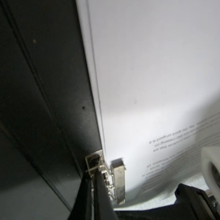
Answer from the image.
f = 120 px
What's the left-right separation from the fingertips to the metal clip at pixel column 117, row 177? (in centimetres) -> right by 1.8 centimetres
